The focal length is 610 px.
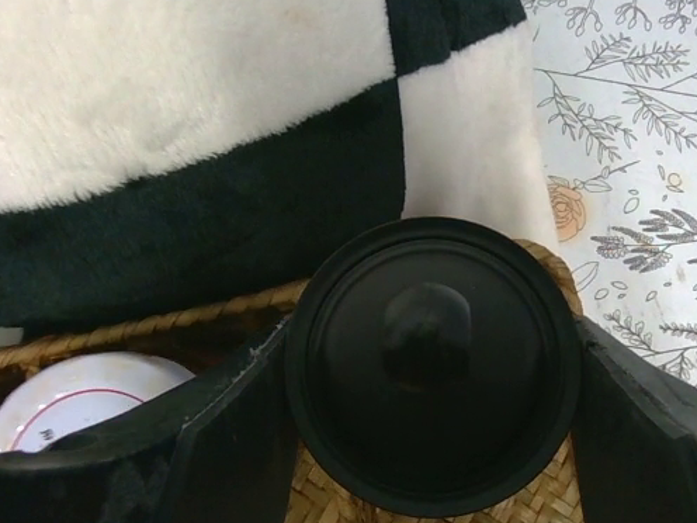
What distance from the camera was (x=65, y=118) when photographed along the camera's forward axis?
0.462 feet

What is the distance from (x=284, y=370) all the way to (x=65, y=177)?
2.72 inches

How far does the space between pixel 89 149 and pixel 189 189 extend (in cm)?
2.4

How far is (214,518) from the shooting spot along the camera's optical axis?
90 millimetres

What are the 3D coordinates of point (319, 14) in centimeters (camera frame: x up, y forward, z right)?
(6.2, 15.5, -0.7)

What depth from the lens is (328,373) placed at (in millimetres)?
124

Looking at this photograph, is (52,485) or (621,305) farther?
(621,305)

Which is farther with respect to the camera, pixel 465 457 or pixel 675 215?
pixel 675 215

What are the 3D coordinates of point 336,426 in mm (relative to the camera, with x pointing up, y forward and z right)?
(-33, 123, -2)

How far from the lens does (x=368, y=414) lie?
0.397ft

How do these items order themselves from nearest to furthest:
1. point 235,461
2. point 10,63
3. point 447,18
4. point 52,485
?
1. point 52,485
2. point 235,461
3. point 10,63
4. point 447,18

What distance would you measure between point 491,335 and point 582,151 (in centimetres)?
17.1

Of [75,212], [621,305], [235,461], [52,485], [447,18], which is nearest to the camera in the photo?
[52,485]

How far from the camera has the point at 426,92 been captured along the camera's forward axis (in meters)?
0.19

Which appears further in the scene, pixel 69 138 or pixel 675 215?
pixel 675 215

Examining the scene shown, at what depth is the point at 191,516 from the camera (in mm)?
83

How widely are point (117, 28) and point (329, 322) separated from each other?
7.6 centimetres

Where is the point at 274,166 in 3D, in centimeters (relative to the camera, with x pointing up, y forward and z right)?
(2.5, 16.6, -1.9)

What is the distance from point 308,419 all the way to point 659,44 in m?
0.25

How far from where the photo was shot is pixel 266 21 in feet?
0.49

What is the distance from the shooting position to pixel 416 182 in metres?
0.20

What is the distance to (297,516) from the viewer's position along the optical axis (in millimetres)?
240

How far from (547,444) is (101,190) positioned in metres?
0.12
